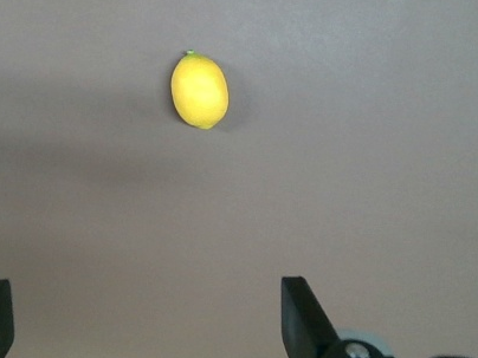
How wide do my fingers need to spread to hold the lemon? Use a full sentence. Width-wise, the lemon comes in at 62 millimetres.
What depth does the camera see the lemon at? Use a full sentence. Looking through the camera, the lemon is about 505 millimetres away.
